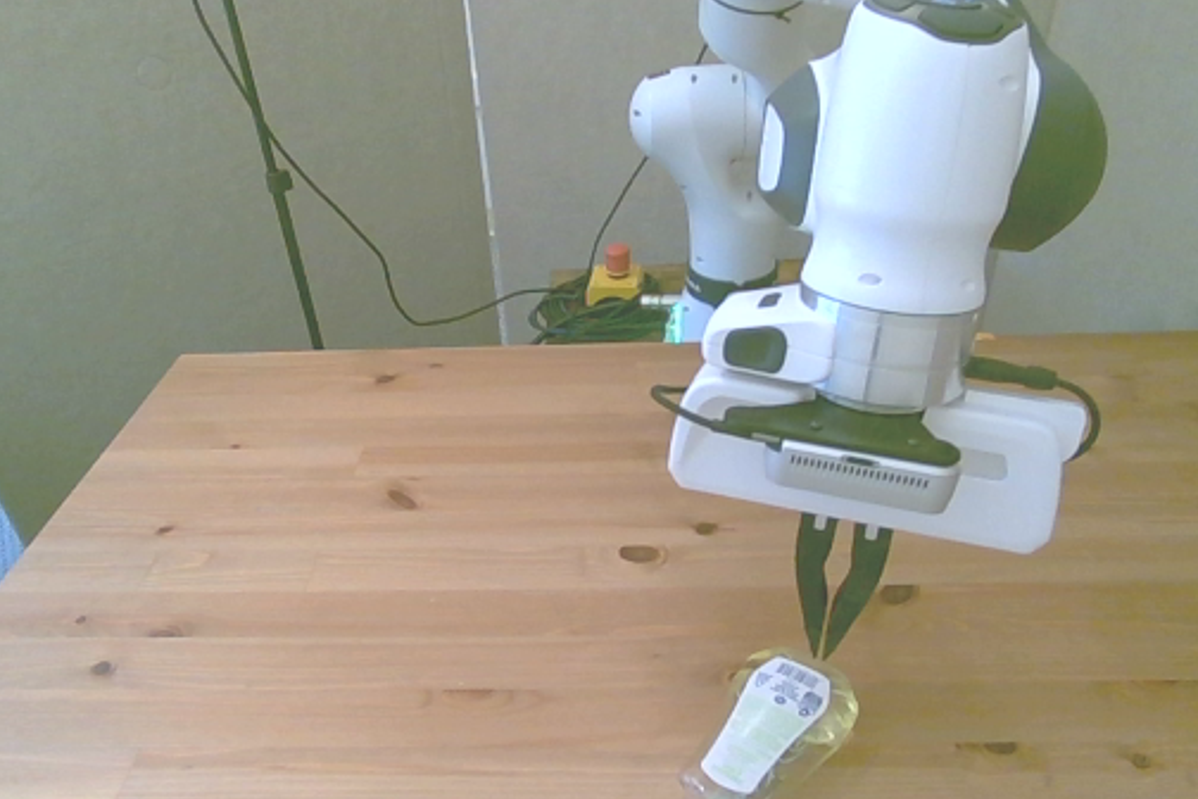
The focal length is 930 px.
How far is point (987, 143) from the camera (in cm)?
38.7
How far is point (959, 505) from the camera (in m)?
0.469
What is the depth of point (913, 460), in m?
0.470
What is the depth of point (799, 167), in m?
0.455
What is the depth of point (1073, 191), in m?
0.474
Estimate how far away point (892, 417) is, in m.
0.453
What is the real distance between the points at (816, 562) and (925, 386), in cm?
13.0
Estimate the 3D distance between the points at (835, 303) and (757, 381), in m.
0.058
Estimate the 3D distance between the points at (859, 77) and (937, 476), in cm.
19.7
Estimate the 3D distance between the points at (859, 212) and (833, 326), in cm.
5.4
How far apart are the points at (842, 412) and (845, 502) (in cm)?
5.7
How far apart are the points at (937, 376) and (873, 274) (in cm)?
5.9
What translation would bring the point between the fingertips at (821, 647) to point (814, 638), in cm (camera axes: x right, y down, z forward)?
-0.7, -0.9, -1.4
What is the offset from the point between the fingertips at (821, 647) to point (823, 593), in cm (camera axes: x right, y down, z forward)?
-0.5, -3.7, -2.7
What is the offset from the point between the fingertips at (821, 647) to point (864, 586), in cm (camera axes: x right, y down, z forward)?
1.4, -4.3, -3.7
